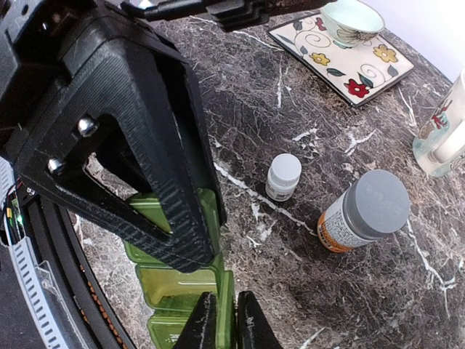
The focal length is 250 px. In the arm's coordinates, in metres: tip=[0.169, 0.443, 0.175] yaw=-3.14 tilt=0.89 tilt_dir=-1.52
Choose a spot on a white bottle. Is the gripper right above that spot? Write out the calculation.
White bottle: at (285, 171)
Where the gripper would land: (235, 291)
Error right in the picture ≈ 0.049 m
Error up in the picture ≈ 0.108 m
Picture right, in the arm's axes = (cos(yaw), sin(yaw)) = (cos(-3.14), sin(-3.14)) = (-1.000, -0.002)
Picture up, in the arm's axes = (-sin(yaw), cos(yaw)) = (0.002, -1.000)
Move = error right · picture right + error up · picture up = 0.049 · (-1.000, -0.002) + 0.108 · (0.002, -1.000) = (-0.049, -0.108) m
Goal = tip + move = (0.169, 0.443) + (-0.049, -0.108) = (0.120, 0.335) m
Length of the move = √((-0.049)² + (-0.108)²) = 0.119 m
Lined up (within 0.02 m)? 0.119 ≥ 0.02, so no
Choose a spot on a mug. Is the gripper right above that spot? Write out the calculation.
Mug: at (438, 134)
Where the gripper would land: (235, 291)
Error right in the picture ≈ 0.254 m
Error up in the picture ≈ 0.148 m
Picture right, in the arm's axes = (cos(yaw), sin(yaw)) = (cos(-3.14), sin(-3.14)) = (-1.000, -0.002)
Picture up, in the arm's axes = (-sin(yaw), cos(yaw)) = (0.002, -1.000)
Move = error right · picture right + error up · picture up = 0.254 · (-1.000, -0.002) + 0.148 · (0.002, -1.000) = (-0.254, -0.149) m
Goal = tip + move = (0.169, 0.443) + (-0.254, -0.149) = (-0.085, 0.294) m
Length of the move = √((-0.254)² + (-0.149)²) = 0.294 m
Lined up (within 0.02 m)? 0.294 ≥ 0.02, so no
